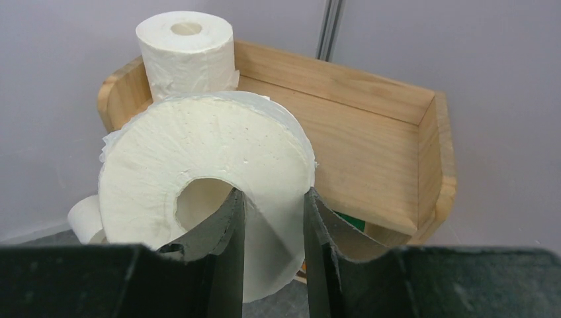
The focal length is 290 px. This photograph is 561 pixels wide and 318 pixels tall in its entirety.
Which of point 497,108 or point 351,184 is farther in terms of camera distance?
point 497,108

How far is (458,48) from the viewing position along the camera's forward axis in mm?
415

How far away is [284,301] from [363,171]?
43.2 centimetres

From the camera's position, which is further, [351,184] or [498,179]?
[498,179]

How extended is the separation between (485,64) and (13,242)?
101.0cm

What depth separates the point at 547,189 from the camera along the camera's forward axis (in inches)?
13.73

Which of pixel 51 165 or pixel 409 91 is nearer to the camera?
pixel 409 91

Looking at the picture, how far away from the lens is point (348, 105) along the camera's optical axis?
43.4cm

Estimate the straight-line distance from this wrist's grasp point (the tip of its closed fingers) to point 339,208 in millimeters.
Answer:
179

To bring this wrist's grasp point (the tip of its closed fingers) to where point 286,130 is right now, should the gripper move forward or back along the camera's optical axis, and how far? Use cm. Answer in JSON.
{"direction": "back", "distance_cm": 2.6}

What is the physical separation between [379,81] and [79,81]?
1.722 ft

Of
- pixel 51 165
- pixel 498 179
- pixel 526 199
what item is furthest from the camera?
pixel 51 165

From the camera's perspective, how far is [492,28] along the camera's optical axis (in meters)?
0.37

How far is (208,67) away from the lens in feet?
1.05

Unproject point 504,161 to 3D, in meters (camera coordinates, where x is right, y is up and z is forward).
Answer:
(0.308, -0.002, 0.386)

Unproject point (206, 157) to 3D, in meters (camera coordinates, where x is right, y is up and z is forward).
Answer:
(-0.032, 0.001, 0.126)

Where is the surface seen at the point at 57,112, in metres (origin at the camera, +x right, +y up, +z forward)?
(-0.427, 0.091, 0.544)

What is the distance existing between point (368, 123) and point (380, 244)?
35.6 cm

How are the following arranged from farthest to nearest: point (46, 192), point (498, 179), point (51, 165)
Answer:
point (46, 192) → point (51, 165) → point (498, 179)

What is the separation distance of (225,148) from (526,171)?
0.42 m

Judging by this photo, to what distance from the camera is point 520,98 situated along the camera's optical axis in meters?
0.35

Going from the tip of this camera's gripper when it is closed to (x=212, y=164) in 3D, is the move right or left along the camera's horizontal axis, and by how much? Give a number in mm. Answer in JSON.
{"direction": "left", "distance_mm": 28}

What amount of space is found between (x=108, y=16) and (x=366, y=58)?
0.49m

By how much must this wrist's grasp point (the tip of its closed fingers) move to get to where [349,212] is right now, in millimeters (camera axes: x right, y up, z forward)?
(78, -40, 162)

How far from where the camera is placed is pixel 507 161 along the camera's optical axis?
1.257 ft

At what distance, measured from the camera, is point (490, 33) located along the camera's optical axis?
1.233ft

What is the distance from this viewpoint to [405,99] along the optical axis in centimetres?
39.8
